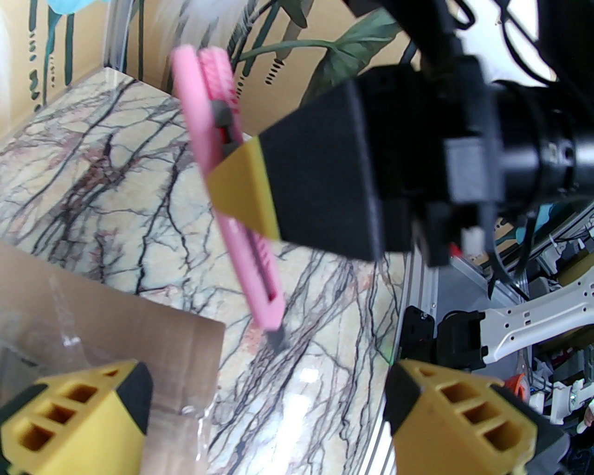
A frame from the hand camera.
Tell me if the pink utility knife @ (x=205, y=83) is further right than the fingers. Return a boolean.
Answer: False
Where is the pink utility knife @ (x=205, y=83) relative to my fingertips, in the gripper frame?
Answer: 0.020 m to the left, 0.083 m up, 0.077 m forward
